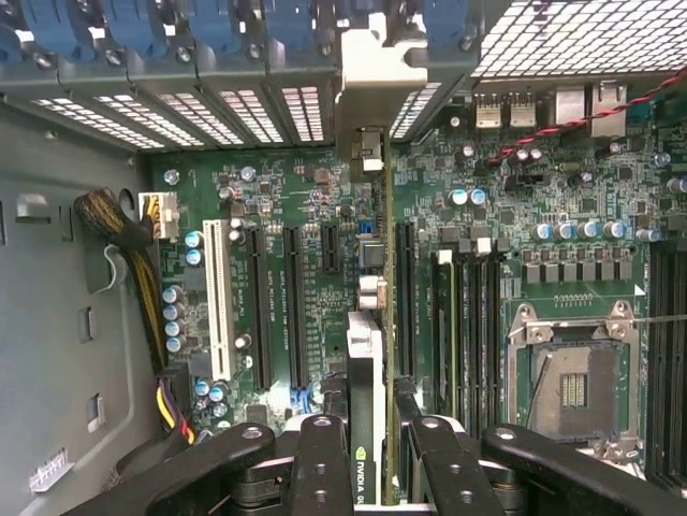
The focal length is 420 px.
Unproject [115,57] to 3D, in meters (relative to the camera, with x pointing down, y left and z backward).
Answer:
(-0.059, 0.065, -0.120)

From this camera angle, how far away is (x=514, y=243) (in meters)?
0.24

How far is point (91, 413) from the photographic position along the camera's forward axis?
0.18m

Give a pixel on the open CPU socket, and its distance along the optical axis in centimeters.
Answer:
(569, 388), 24.2 centimeters

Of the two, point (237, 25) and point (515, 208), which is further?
point (515, 208)

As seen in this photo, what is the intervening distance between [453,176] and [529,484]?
0.17m

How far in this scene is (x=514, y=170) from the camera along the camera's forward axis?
0.23 metres

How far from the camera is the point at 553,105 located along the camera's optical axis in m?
0.21

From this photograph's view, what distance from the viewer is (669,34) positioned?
0.509ft

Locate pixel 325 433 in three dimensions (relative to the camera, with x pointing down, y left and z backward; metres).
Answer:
(0.041, 0.004, -0.102)

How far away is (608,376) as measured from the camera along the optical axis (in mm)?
241

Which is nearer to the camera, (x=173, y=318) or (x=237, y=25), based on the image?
(x=237, y=25)

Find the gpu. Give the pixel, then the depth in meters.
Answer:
[365, 367], 0.133 meters

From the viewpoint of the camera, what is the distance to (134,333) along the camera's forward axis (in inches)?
8.59

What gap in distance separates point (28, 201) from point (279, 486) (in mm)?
131

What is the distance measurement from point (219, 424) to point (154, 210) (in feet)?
0.41

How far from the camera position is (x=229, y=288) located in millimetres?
231

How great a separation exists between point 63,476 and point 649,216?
309mm

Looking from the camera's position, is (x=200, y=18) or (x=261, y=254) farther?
(x=261, y=254)

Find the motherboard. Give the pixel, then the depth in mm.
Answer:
[323, 194], 233 mm
